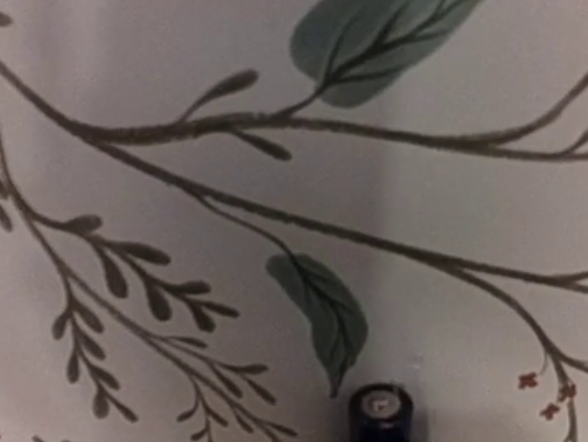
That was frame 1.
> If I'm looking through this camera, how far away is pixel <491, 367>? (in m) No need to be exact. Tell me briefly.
About 0.09 metres from the camera.
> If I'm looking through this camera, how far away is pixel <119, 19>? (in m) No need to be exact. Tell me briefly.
Around 0.07 metres.
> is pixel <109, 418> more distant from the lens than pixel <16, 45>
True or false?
True.
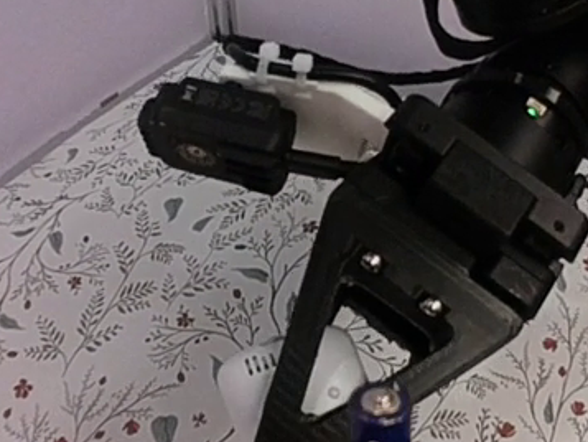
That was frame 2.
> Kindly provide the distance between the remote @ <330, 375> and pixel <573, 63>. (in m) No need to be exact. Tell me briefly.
~0.14 metres
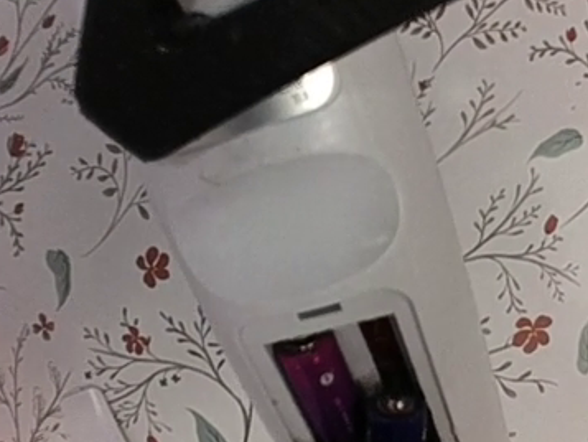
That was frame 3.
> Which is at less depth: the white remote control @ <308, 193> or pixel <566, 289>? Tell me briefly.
Closer: the white remote control @ <308, 193>
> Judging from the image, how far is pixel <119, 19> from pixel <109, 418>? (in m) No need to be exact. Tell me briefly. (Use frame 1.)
Just about 0.07 metres.
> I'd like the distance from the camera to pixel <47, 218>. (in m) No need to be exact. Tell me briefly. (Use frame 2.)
Roughly 0.53 metres from the viewpoint.
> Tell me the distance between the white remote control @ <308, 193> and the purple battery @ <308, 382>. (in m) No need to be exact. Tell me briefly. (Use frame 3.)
Approximately 0.03 metres.
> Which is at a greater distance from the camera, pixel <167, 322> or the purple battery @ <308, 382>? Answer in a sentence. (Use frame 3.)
That's pixel <167, 322>.
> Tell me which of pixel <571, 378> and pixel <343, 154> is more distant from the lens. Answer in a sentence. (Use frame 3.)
That's pixel <571, 378>.
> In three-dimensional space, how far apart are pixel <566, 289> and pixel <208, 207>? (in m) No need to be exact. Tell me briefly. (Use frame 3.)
Just about 0.20 metres.
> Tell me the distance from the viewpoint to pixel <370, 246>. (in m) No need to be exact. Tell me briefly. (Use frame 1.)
About 0.08 metres from the camera.
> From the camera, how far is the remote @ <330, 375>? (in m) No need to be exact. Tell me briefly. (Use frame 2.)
Somewhere near 0.16 metres.
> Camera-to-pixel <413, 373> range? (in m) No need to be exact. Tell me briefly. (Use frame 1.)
Approximately 0.09 metres.
